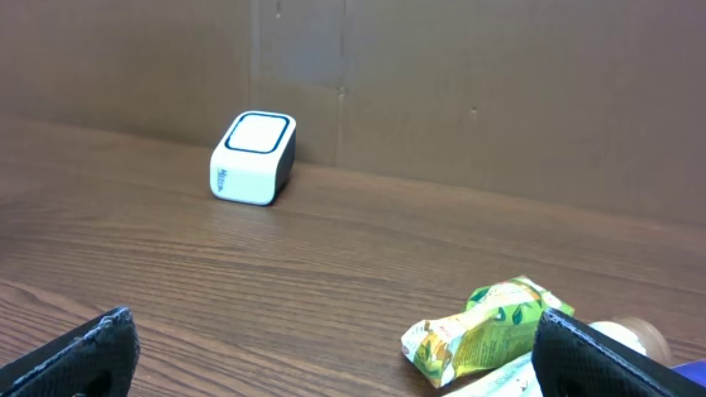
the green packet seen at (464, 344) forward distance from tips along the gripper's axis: 5.6 inches
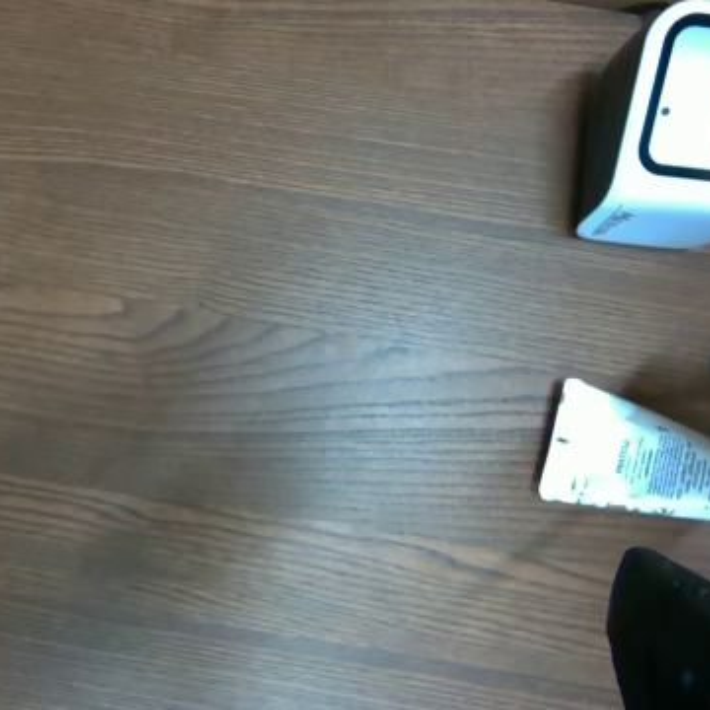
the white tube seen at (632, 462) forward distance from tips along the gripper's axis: 10.5 inches
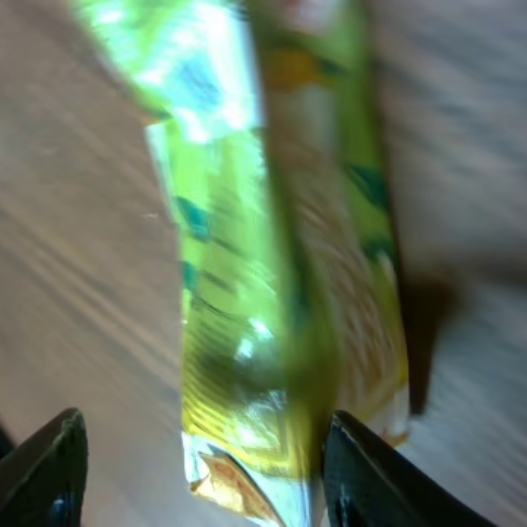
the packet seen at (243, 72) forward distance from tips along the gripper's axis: 1.2 inches
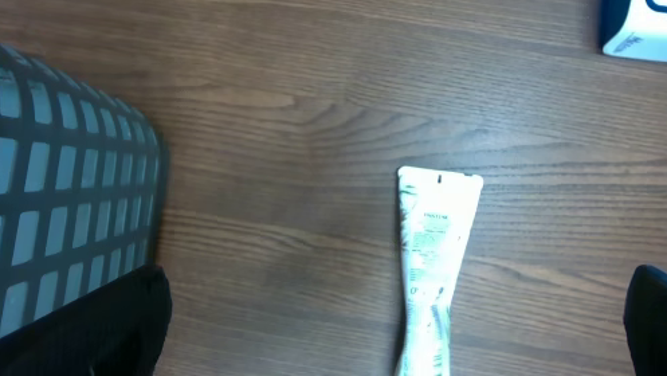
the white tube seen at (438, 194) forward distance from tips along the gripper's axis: 10.2 inches
